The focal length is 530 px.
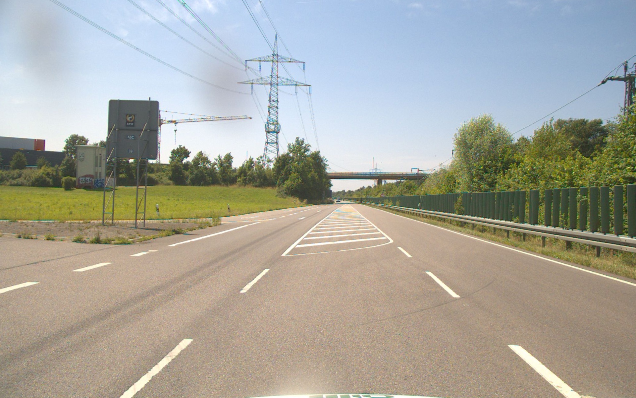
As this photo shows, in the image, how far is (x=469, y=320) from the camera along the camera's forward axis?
6782 millimetres

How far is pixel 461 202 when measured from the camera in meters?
31.3

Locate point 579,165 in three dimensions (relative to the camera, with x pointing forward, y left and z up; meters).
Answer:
(22.18, -10.65, 1.18)

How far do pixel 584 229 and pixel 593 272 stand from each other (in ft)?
14.3

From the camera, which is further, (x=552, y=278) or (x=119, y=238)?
(x=119, y=238)

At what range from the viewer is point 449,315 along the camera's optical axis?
23.3 ft

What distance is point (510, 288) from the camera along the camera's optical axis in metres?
9.54

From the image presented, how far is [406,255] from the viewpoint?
1472 centimetres

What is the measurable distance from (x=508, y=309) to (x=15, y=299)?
23.8 feet

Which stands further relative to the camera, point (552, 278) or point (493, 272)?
point (493, 272)

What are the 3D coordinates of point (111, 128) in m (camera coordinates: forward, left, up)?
(24.15, 9.58, 2.91)

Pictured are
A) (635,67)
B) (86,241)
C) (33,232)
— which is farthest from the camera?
(635,67)

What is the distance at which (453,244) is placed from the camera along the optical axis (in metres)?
18.5

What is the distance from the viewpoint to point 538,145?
28.7 meters

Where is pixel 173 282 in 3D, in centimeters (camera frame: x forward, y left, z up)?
(986, 277, -153)

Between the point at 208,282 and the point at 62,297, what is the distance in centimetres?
251

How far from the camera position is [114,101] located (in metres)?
24.2

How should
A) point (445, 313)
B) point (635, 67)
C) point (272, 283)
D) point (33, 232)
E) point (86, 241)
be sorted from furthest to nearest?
1. point (635, 67)
2. point (33, 232)
3. point (86, 241)
4. point (272, 283)
5. point (445, 313)

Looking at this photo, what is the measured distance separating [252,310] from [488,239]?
15.2 metres

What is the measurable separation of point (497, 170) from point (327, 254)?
21161mm

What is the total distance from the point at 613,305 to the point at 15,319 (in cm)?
830

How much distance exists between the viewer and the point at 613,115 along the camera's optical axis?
19173 millimetres

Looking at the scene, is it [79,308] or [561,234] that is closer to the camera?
[79,308]
